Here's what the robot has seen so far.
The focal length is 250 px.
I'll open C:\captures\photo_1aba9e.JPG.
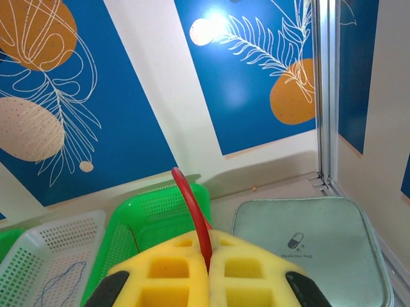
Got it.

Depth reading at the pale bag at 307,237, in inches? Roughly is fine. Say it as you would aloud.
eighteen inches
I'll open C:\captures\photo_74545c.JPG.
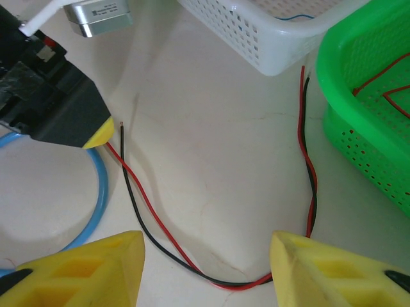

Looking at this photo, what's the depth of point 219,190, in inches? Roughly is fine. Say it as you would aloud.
ten inches
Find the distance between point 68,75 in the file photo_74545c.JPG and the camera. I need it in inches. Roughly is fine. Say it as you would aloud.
seven inches
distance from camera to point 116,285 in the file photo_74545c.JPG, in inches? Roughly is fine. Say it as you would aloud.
three inches
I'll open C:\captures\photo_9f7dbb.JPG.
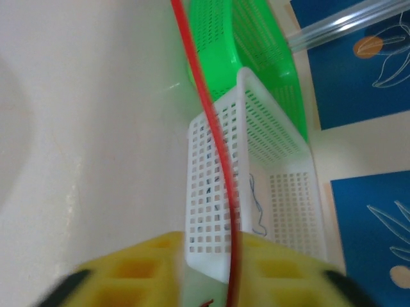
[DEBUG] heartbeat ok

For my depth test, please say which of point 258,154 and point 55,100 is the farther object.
point 258,154
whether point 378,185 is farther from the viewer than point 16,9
yep
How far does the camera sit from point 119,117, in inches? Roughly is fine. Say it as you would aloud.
ten inches
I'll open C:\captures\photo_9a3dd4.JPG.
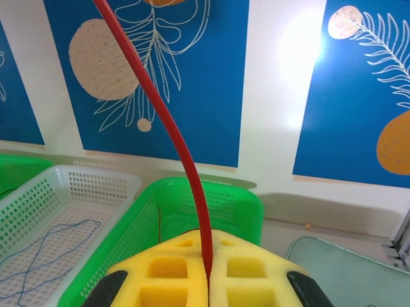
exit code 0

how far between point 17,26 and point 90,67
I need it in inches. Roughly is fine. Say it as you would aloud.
seven inches
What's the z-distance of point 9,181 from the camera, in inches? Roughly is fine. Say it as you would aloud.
twenty-nine inches
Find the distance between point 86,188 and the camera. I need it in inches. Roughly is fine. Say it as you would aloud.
twenty-six inches
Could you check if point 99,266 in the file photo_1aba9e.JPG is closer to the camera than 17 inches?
nope
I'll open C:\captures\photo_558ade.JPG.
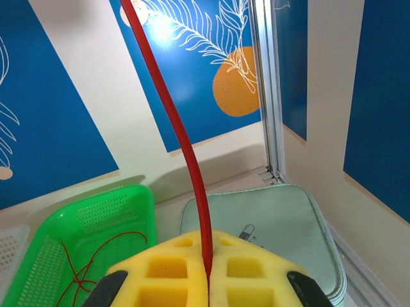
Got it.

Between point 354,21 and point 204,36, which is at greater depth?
point 204,36
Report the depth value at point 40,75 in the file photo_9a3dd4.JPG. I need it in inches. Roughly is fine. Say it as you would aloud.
twenty-three inches
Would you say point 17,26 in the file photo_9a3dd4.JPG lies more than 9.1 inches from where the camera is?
yep
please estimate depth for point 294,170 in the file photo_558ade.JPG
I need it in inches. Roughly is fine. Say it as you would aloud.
twenty-five inches
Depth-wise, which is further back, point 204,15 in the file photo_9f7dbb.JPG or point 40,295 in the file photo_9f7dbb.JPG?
point 204,15 in the file photo_9f7dbb.JPG
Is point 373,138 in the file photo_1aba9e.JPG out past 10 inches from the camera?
yep
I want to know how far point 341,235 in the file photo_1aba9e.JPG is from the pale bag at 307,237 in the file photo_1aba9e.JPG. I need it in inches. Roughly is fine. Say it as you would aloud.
two inches
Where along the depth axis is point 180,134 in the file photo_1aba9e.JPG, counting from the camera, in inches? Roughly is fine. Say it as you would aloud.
twenty-five inches
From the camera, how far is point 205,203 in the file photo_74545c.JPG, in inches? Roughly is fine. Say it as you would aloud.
ten inches
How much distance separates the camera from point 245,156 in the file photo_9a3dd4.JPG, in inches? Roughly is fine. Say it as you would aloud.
twenty-three inches
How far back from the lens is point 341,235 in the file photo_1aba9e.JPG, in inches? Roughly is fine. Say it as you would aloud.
eighteen inches
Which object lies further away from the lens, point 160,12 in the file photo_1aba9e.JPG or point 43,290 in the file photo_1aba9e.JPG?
point 43,290 in the file photo_1aba9e.JPG
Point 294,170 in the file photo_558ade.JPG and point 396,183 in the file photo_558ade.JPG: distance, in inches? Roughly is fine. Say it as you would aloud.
twelve inches
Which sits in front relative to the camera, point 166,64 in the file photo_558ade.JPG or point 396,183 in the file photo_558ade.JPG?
point 396,183 in the file photo_558ade.JPG
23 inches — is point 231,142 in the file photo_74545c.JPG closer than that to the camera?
yep
